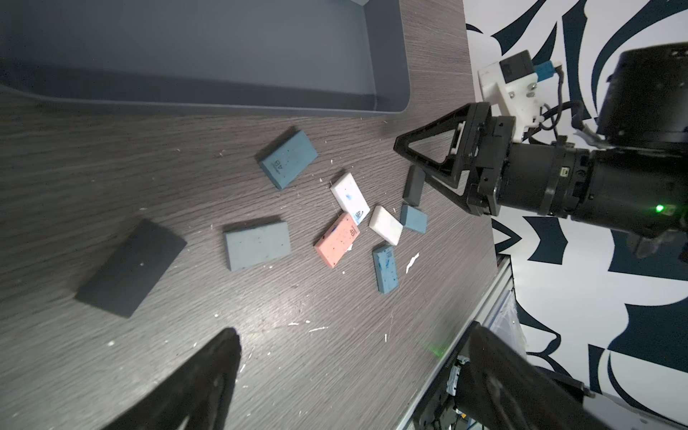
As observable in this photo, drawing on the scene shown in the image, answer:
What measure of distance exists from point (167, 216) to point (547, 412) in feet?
0.61

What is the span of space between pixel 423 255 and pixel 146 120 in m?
0.32

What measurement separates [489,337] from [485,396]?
20 millimetres

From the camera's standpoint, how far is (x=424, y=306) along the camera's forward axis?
33.6 cm

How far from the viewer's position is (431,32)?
0.37 metres

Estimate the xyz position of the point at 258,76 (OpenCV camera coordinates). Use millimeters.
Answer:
(-70, -94, 184)

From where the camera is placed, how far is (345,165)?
24.5 centimetres

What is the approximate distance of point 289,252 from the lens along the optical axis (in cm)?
18.9

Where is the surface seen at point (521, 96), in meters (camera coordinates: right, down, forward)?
(0.166, -0.100, 0.232)

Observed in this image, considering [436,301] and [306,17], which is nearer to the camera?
[306,17]

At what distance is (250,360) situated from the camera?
0.582 feet

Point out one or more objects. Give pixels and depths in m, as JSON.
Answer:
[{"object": "dark grey eraser", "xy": [413, 185], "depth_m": 0.315}]

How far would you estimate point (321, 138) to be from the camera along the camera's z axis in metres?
0.23

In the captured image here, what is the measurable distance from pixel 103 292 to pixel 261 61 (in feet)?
0.55

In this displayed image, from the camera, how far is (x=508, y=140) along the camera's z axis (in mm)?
194

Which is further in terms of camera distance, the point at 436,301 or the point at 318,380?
the point at 436,301

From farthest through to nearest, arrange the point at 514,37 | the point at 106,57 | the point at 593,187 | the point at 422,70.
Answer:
the point at 514,37
the point at 422,70
the point at 593,187
the point at 106,57

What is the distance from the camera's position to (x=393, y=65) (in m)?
0.26
